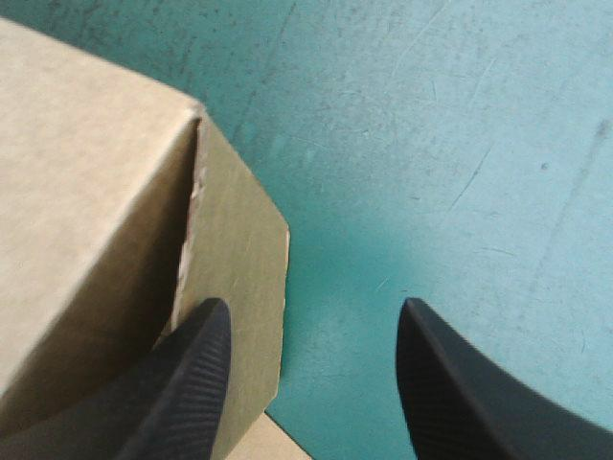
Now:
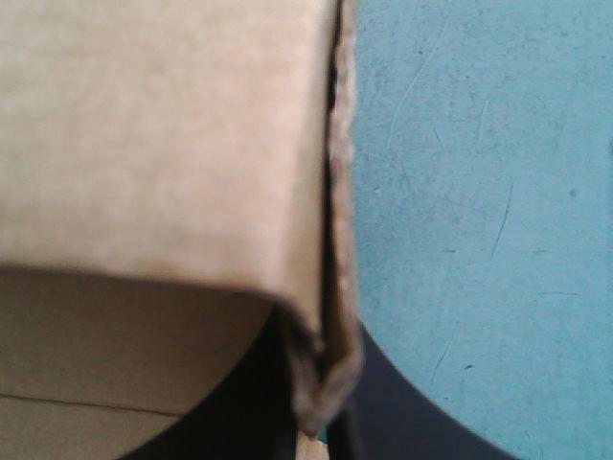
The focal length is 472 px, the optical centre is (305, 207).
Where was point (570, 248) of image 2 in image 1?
[522, 215]
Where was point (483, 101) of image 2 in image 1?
[489, 58]
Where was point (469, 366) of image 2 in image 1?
[404, 291]
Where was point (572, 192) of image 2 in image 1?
[544, 165]
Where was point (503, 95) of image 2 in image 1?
[511, 55]
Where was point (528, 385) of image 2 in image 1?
[446, 315]
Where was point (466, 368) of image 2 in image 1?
[401, 291]
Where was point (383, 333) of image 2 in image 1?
[342, 253]
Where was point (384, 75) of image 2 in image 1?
[400, 16]
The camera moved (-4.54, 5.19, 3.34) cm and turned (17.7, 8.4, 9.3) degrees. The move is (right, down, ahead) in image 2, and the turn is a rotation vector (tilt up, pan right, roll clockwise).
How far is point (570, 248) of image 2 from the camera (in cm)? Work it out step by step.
Same point in image 1: (522, 215)
Lens distortion: small
Without the rotation = (522, 215) rotated by (-17.7, -8.4, -9.3) degrees = (460, 331)
Parallax in x = 460 - 570 = -110 px
Pixels from centre = 460 - 305 = 155 px
Depth = (focal length * move right - pixels from centre * move ahead) / parallax = (472 * (-4.54) - 155 * 3.34) / (-110) = (-2142.88 - 517.7) / (-110) = -2660.58 / (-110) = 24.2 cm
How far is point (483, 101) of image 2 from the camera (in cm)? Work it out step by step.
Same point in image 1: (489, 58)
Lens distortion: small
Without the rotation = (489, 58) rotated by (-17.7, -8.4, -9.3) degrees = (393, 191)
Parallax in x = 393 - 483 = -90 px
Pixels from centre = 393 - 305 = 88 px
Depth = (focal length * move right - pixels from centre * move ahead) / parallax = (472 * (-4.54) - 88 * 3.34) / (-90) = (-2142.88 - 293.92) / (-90) = -2436.8 / (-90) = 27.1 cm
